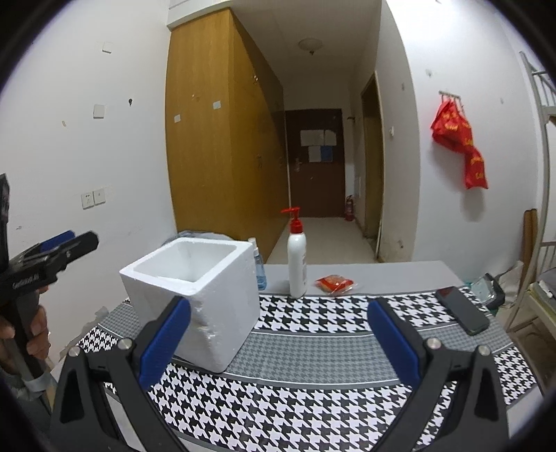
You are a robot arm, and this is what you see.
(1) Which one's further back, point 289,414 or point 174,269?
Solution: Point 174,269.
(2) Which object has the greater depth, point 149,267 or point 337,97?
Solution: Point 337,97.
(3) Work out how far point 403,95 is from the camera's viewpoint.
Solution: 109.7 centimetres.
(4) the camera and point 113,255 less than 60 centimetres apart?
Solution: No.
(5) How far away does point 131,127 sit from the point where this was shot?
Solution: 105.0 centimetres.
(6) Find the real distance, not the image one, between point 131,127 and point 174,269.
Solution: 131.3 centimetres.
